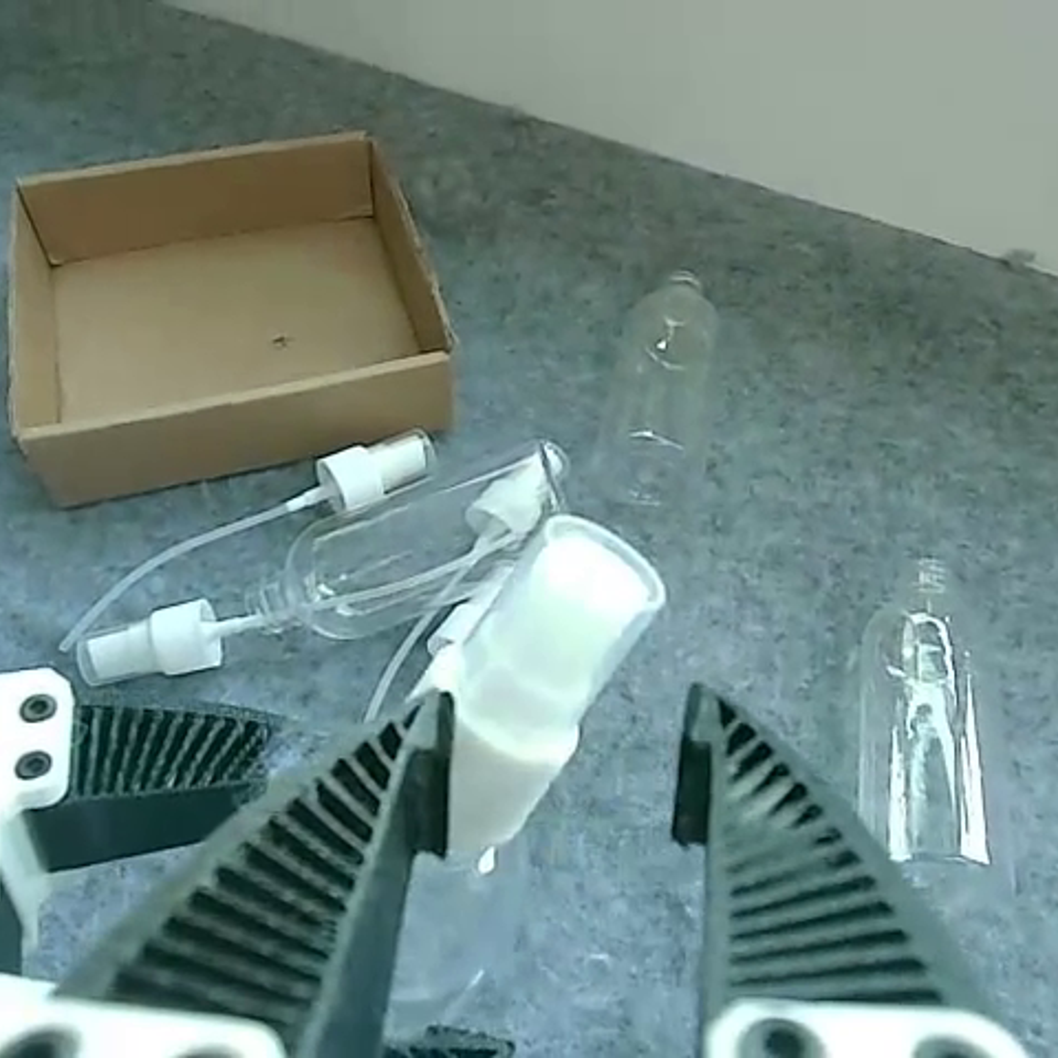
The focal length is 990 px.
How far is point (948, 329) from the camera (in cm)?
43.9
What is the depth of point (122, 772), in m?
0.162
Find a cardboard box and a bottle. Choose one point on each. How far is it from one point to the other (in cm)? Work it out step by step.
Cardboard box: pixel (228, 309), depth ≈ 42.8 cm
Bottle: pixel (653, 439), depth ≈ 39.6 cm
Difference in the image plane ≈ 18.9 cm
Depth difference = 42.8 − 39.6 = 3.2 cm
Distance = √(difference in the image plane² + depth difference²) = √(18.9² + 3.2²) = 19.2 cm
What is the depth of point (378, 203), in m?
0.451
